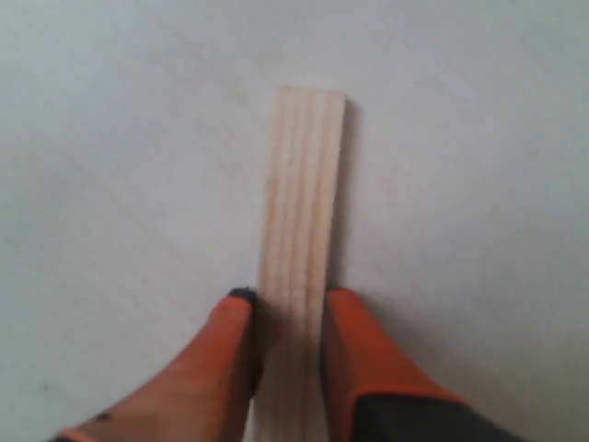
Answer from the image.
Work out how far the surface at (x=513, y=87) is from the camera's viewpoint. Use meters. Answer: approximately 0.109 meters
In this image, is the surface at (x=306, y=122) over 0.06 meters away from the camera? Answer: yes
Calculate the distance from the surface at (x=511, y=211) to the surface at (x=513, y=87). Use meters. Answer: approximately 0.030 meters
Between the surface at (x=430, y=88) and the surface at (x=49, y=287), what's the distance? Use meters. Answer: approximately 0.109 meters
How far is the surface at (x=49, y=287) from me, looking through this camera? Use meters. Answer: approximately 0.119 meters
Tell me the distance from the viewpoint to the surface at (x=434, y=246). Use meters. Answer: approximately 0.116 meters
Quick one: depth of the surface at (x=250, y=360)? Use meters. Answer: approximately 0.112 meters
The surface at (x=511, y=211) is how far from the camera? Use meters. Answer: approximately 0.114 meters
